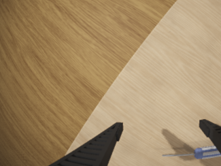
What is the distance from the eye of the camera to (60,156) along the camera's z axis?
1.491 meters

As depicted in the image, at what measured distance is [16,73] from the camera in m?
1.547

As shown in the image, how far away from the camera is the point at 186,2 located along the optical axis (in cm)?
15.3

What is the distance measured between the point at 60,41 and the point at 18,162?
219.5 cm

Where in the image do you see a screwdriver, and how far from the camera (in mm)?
(201,153), 158 mm

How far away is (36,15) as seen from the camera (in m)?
1.354

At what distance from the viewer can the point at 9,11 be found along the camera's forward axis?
1.550 m

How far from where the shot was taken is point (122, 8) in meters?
1.050

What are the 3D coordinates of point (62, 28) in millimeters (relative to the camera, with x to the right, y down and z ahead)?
(-484, -493, 1252)

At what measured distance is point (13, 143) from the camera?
6.043 feet

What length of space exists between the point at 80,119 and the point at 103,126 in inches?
45.38

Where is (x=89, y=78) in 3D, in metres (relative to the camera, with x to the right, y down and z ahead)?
(-0.180, -0.041, 1.213)

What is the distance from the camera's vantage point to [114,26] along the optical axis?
1.091 meters

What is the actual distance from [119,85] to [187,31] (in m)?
0.120
